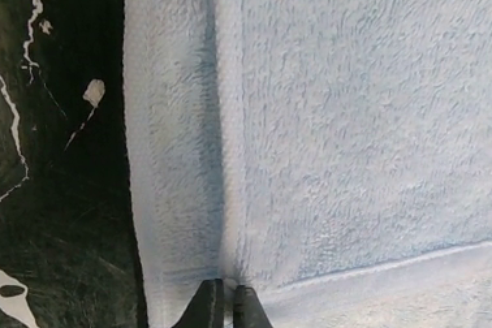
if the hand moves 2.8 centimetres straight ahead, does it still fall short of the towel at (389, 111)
Yes.
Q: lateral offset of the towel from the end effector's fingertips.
The lateral offset of the towel from the gripper fingertips is 4.8 centimetres right.
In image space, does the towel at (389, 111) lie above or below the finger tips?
The towel at (389, 111) appears above the finger tips in the shot.
